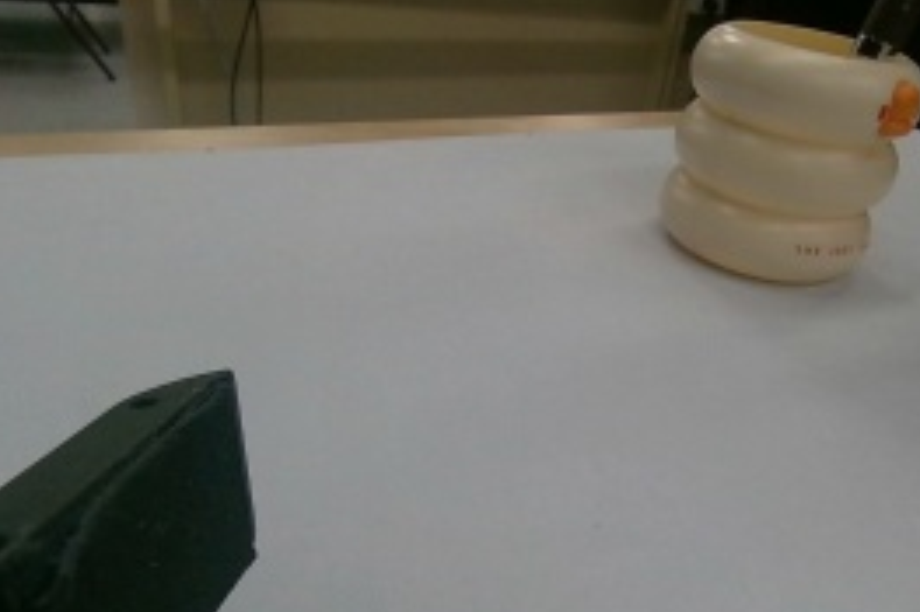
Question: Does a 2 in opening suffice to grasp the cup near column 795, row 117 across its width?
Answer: no

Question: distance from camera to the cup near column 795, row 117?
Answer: about 30.7 cm

